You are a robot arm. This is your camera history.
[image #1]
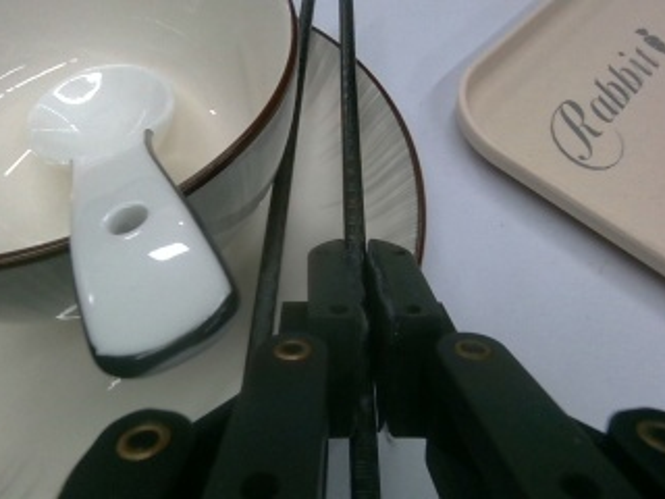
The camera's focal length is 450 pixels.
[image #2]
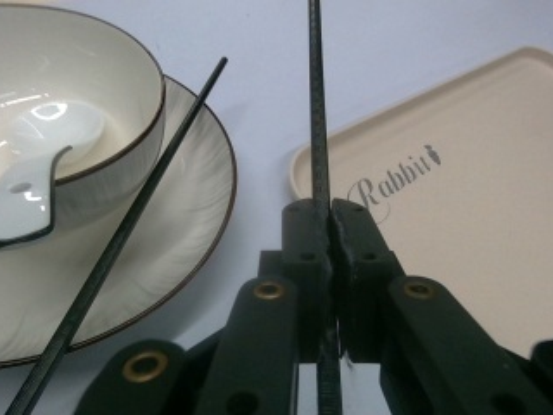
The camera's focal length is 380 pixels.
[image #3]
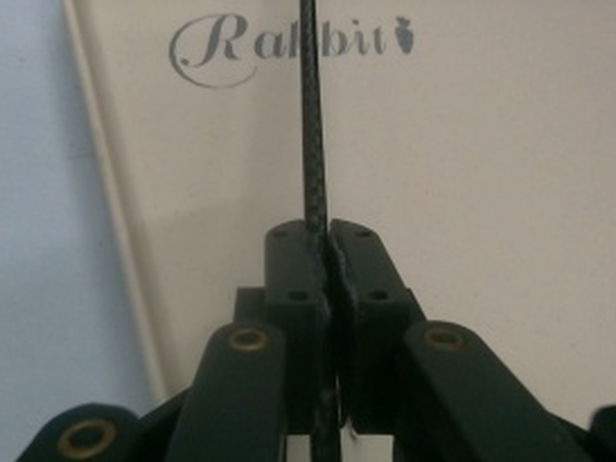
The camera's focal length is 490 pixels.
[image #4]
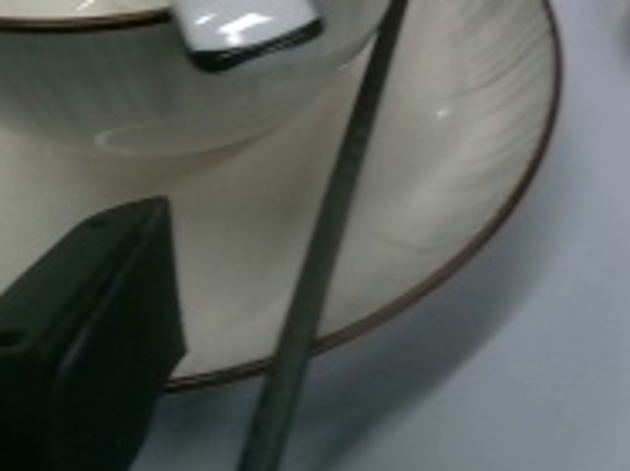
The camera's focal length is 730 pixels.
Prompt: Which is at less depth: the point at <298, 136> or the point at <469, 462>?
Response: point at <469, 462>

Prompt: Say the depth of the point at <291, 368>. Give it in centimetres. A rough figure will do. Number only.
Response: 13

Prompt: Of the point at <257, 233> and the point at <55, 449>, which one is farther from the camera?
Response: point at <257, 233>

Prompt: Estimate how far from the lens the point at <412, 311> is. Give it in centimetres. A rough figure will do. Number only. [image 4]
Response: 16

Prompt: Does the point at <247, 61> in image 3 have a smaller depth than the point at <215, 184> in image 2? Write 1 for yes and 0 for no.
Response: 1

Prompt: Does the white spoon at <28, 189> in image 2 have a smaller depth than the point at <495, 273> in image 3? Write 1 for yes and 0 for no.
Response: 1

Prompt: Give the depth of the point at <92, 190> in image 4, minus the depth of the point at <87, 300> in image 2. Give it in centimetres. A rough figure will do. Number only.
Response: 3

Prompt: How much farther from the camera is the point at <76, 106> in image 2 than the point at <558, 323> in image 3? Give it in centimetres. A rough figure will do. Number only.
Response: 3

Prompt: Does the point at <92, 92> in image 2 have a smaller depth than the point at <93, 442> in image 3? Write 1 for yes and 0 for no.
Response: 0

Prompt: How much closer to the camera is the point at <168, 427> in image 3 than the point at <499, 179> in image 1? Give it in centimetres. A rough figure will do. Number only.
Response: 11

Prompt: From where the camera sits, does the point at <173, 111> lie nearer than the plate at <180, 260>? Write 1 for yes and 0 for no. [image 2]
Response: 0

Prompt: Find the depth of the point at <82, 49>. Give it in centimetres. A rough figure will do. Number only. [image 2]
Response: 19

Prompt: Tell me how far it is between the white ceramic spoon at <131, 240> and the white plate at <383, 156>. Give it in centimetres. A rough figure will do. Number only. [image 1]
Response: 10

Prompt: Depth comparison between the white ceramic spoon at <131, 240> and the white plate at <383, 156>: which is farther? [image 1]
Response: white plate

